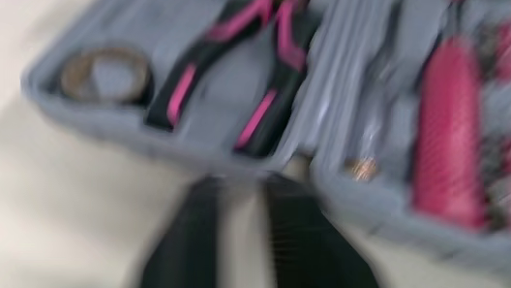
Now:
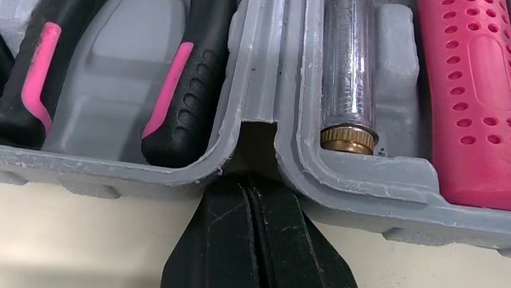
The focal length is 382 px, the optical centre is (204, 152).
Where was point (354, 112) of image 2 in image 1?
moved
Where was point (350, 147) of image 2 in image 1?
moved
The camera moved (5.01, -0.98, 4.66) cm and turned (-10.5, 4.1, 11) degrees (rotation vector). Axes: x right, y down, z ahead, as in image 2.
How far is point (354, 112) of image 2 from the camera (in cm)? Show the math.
Same point in image 1: it moved, so can't triangulate
Depth ≈ 8.4 cm
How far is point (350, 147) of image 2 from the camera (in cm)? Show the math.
Same point in image 1: it moved, so can't triangulate
Depth ≈ 8.1 cm
